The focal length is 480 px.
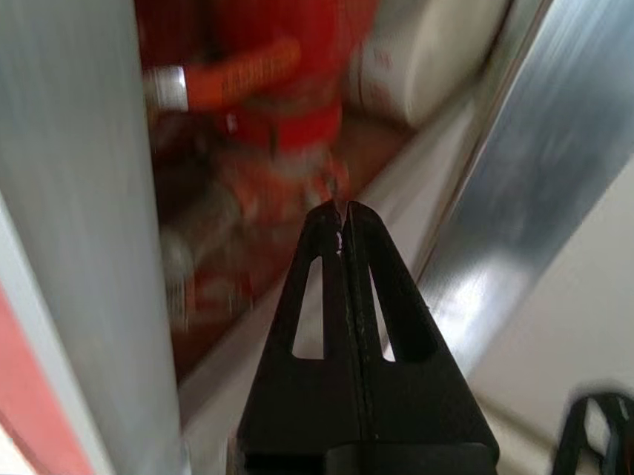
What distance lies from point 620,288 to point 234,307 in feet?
2.41

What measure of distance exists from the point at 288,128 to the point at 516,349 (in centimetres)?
84.0

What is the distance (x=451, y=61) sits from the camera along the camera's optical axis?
583 mm

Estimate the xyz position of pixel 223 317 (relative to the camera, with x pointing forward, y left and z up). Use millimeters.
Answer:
(342, 67, -57)

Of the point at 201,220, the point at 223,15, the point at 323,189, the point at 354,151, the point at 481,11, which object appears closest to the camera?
the point at 223,15

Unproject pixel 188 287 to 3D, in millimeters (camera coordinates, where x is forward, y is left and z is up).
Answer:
(347, 93, -36)

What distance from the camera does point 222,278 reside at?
362mm

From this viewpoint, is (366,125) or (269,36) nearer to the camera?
(269,36)

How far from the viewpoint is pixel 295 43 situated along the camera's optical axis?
0.957ft

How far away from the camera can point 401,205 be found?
1.653 feet

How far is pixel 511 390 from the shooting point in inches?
42.32

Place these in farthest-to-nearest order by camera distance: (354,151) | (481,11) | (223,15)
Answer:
(481,11) → (354,151) → (223,15)

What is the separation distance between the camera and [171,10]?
12.32 inches

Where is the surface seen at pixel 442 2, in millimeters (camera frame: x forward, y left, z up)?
(483, -125, 235)

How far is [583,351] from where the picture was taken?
3.043 ft

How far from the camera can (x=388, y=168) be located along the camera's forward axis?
19.79 inches

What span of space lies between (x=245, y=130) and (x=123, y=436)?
0.723ft

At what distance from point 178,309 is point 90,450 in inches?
6.23

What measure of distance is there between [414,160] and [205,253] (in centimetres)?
27.5

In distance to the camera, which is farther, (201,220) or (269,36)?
(201,220)

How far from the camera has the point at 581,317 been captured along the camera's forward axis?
88.3 centimetres

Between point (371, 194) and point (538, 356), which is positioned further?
point (538, 356)
